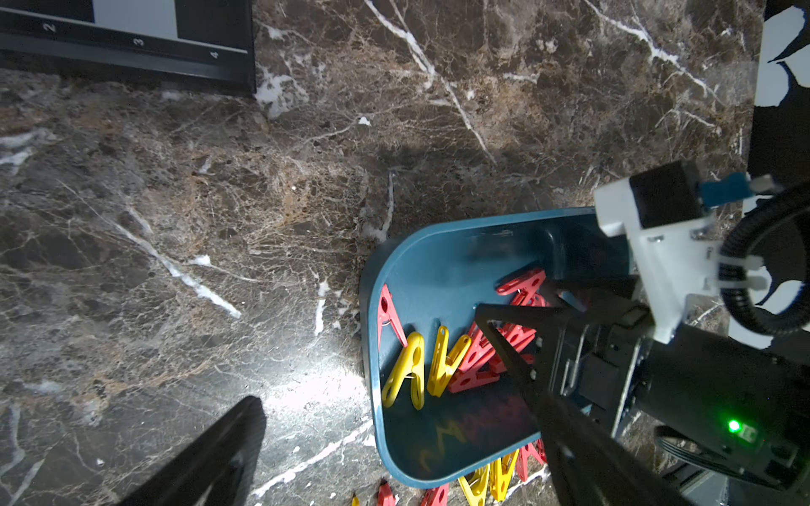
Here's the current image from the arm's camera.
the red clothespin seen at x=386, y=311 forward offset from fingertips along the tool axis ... 0.11 m
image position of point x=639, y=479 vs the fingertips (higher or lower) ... Lower
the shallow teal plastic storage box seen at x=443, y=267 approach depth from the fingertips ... 0.15 m
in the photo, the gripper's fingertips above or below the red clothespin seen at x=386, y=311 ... Below
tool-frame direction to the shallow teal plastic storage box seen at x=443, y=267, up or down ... Down
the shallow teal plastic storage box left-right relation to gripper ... Right
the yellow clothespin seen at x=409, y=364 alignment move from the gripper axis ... 0.01 m right and 0.09 m down
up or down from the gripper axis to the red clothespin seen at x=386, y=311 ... Down
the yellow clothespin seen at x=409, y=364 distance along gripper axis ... 0.10 m
